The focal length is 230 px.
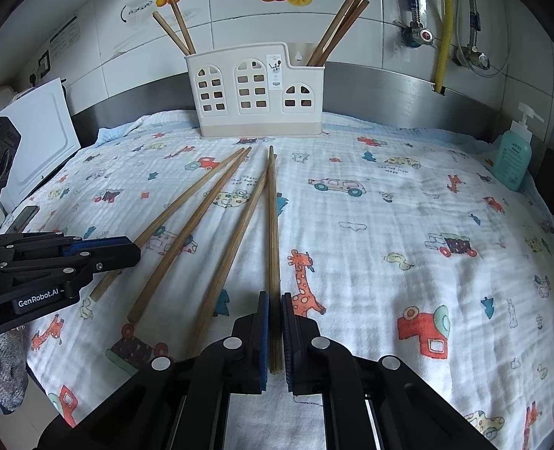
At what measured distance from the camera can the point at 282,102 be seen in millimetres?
284

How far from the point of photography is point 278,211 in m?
0.188

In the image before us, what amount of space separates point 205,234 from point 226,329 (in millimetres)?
80

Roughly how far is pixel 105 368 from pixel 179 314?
6.4cm

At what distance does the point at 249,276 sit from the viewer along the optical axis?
0.465 ft

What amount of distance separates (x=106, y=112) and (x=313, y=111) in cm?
54.1

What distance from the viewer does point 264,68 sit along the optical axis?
25.0 cm

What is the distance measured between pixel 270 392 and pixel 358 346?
0.170ft

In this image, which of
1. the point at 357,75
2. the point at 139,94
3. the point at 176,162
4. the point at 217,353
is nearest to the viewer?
the point at 217,353

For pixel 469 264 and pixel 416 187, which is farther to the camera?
pixel 416 187

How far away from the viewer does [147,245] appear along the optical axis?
0.165 metres

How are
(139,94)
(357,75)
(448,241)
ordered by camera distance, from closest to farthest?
(448,241), (357,75), (139,94)

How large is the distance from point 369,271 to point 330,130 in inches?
10.64

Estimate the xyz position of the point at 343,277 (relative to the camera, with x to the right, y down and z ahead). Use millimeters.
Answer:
(42, 33, 139)

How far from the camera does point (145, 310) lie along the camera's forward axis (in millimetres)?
122

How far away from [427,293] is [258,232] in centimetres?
12.6

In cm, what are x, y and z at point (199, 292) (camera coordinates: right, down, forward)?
(-4.8, 4.2, 13.2)

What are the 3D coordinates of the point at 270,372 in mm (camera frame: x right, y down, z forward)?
(-3, 72, 96)

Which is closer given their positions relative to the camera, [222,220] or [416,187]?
[222,220]

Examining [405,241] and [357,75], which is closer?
[405,241]

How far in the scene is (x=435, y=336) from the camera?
0.302ft

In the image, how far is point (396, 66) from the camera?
324 millimetres

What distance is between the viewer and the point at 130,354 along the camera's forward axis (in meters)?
0.099
